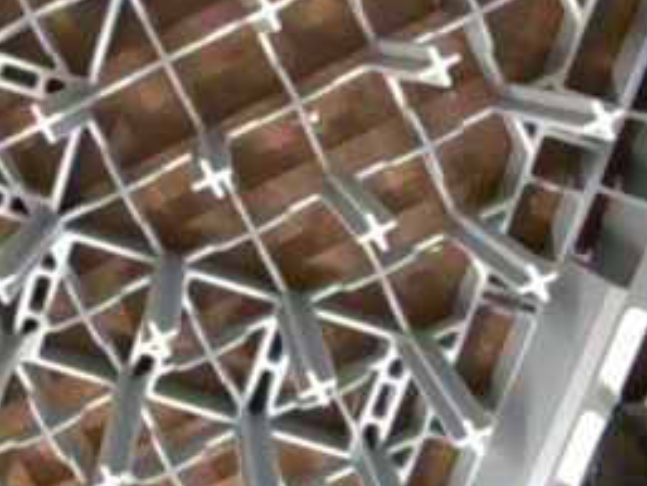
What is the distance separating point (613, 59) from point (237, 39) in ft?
0.498

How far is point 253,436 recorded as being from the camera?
339 mm

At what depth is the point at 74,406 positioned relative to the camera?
1.124ft

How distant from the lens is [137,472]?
1.147 ft

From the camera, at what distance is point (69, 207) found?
32.3 cm

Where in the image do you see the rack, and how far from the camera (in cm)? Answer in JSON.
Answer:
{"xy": [152, 162], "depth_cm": 32.5}

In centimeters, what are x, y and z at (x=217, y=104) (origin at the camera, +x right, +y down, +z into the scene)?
(-4.3, -5.6, 32.7)

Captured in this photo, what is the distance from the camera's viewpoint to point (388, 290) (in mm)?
349

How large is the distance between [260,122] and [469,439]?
0.457 ft

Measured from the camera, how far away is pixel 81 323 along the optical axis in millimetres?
335

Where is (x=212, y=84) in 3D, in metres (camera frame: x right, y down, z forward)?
(-0.045, -0.064, 0.325)

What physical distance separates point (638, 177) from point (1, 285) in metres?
0.243

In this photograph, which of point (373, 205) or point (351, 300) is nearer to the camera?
point (373, 205)

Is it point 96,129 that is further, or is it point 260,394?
point 260,394

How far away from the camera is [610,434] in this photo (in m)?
0.102

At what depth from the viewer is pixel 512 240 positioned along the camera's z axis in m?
0.323

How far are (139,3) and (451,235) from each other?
15.4 centimetres
